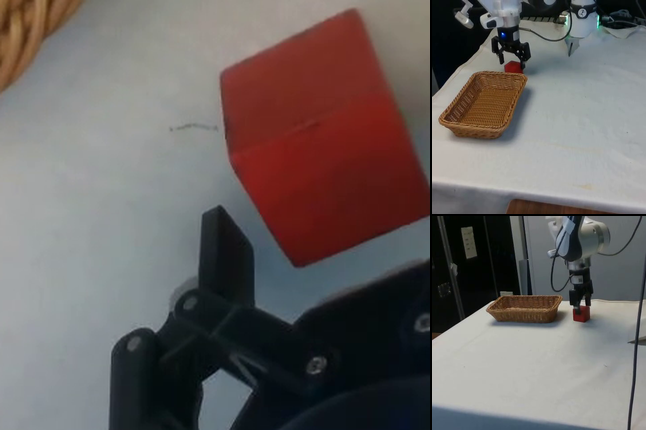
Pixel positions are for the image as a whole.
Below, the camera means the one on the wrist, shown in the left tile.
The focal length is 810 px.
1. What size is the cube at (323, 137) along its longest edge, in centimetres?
Around 6.7 centimetres, longest side.
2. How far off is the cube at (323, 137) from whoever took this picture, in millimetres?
224 millimetres or so.
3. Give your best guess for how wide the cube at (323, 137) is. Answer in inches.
Somewhere near 1.9 inches.
